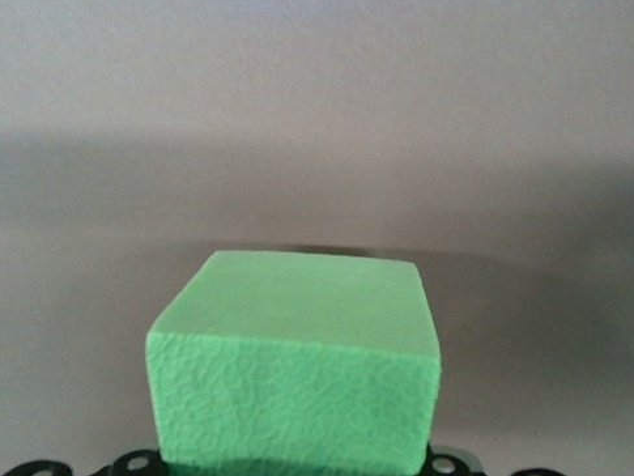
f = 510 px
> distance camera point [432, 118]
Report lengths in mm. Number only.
163
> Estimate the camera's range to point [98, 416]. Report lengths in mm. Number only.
214
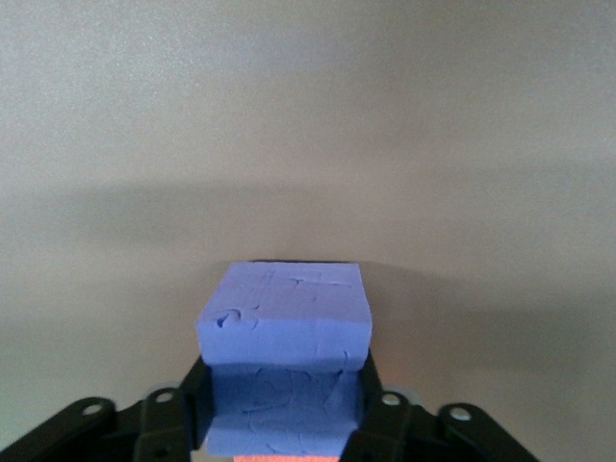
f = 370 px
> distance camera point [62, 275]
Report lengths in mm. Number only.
204
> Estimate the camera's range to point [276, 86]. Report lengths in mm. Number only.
165
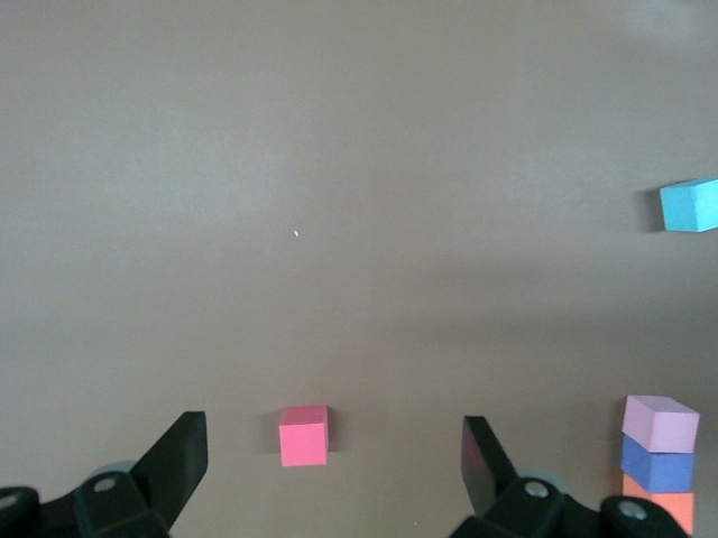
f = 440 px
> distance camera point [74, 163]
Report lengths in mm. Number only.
579
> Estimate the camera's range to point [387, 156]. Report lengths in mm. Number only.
594
